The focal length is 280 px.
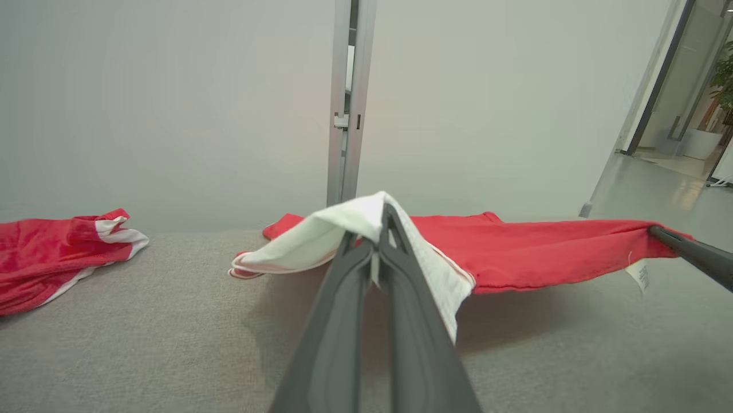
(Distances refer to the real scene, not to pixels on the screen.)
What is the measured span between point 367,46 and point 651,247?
1.914 feet

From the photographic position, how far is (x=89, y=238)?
28.1 centimetres

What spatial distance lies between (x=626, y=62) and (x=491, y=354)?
108.6 cm

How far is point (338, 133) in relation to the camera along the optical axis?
66.8cm

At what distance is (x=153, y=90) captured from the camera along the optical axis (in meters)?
0.521

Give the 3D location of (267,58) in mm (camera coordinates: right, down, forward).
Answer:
(-199, -281, 558)

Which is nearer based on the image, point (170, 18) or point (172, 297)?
point (172, 297)

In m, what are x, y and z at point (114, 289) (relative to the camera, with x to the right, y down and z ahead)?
(-0.260, 0.095, 0.276)

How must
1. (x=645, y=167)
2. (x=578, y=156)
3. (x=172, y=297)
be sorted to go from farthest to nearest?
1. (x=645, y=167)
2. (x=578, y=156)
3. (x=172, y=297)

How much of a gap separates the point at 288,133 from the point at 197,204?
26.5 centimetres

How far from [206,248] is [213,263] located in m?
0.040

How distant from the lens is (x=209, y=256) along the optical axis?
341 millimetres

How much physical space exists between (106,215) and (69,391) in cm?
19.8

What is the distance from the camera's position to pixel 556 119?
33.49 inches

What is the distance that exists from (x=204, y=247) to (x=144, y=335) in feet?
0.464

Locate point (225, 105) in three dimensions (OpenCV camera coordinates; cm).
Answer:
(-29.1, -19.1, 57.0)

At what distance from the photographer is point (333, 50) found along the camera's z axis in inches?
23.21

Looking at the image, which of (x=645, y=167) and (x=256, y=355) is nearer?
(x=256, y=355)

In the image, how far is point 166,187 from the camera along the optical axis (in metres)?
0.600

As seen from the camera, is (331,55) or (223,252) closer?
(223,252)

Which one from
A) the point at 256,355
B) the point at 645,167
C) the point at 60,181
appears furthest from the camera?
the point at 645,167

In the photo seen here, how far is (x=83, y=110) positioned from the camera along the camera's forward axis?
49.8 centimetres

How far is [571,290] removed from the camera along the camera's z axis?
1.146 feet
